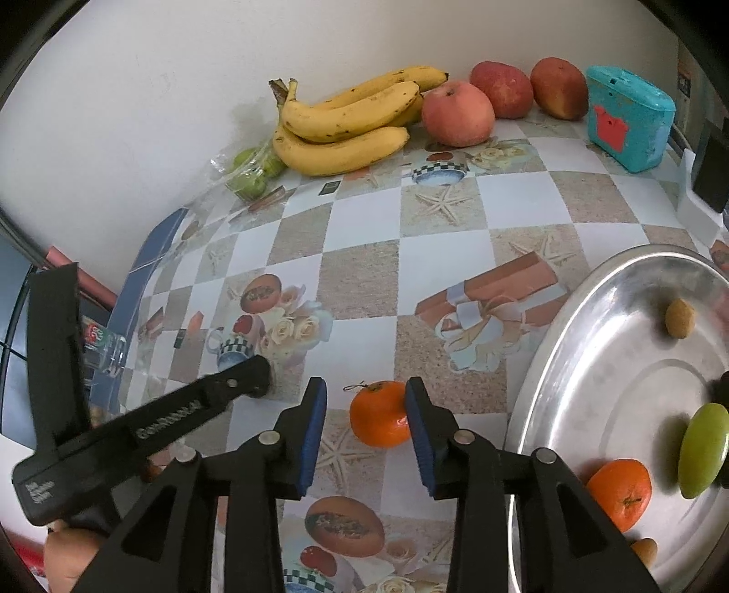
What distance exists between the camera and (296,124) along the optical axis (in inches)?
9.82

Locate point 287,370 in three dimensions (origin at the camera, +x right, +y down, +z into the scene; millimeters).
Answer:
(-55, 41, 195)

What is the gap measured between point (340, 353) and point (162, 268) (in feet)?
1.276

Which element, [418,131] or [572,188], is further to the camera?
[418,131]

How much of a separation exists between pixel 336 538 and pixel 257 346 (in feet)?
0.516

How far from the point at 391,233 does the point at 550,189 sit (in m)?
0.136

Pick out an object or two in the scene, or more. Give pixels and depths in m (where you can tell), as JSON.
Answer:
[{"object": "tray", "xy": [570, 319], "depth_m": 0.103}, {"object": "small brown fruit", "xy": [680, 318]}, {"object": "green fruit", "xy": [702, 449]}]

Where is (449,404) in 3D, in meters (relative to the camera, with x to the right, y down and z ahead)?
(0.047, 0.050, 0.142)

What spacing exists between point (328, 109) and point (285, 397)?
0.958 ft

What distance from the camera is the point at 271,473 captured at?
0.217 ft

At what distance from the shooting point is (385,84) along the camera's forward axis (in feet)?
0.742

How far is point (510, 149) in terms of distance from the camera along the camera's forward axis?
200mm

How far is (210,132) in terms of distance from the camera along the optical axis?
1.181 feet

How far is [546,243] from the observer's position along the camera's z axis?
0.153 metres

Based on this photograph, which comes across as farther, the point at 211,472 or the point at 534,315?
the point at 534,315

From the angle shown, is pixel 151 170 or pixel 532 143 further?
pixel 151 170

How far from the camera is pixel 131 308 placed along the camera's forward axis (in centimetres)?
41.0

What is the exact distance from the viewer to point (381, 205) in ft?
0.740
